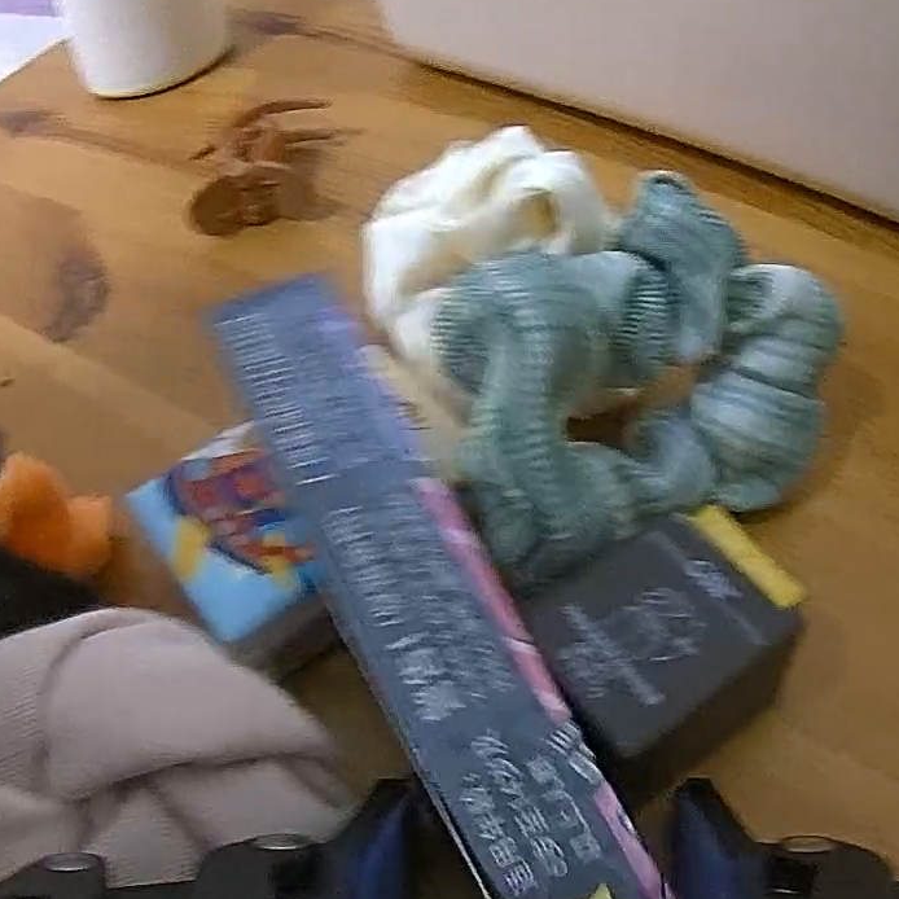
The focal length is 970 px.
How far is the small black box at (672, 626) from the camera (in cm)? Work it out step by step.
Physical size ≈ 3.8 cm
Opposite edges: (625, 540), (732, 735)
Size in pixels = √((732 - 625)² + (735 - 540)²) = 222 px
Depth = focal length × physical size / size in pixels = 970 × 3.8 / 222 = 16.6 cm
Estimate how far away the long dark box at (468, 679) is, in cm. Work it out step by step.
Physical size ≈ 2.3 cm
Opposite edges: (393, 721), (534, 644)
Size in pixels = √((534 - 393)² + (721 - 644)²) = 161 px
Depth = focal length × physical size / size in pixels = 970 × 2.3 / 161 = 13.9 cm
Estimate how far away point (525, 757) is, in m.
0.122
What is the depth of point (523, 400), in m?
0.152
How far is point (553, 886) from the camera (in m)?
0.115
